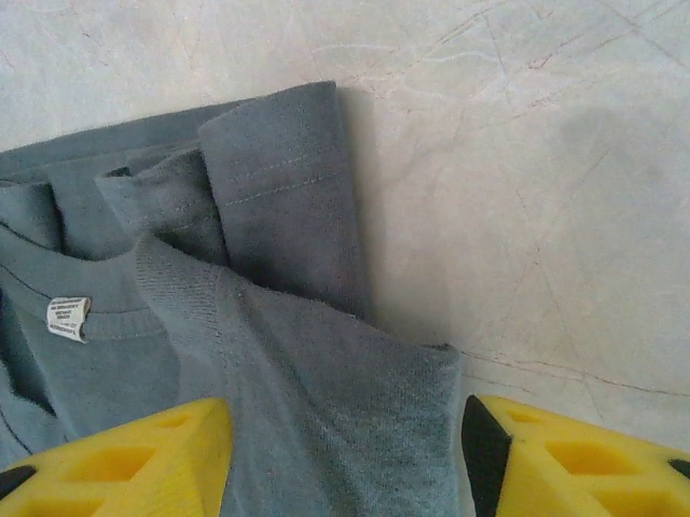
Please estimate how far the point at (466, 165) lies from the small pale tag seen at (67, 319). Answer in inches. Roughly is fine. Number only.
7
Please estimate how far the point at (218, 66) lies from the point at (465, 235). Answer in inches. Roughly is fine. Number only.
4
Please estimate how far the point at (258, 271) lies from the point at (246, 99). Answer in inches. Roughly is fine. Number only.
2
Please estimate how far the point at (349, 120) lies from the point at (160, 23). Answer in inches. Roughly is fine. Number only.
3
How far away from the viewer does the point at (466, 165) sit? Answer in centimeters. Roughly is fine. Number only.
10
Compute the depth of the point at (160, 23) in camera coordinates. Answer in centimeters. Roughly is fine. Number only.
15
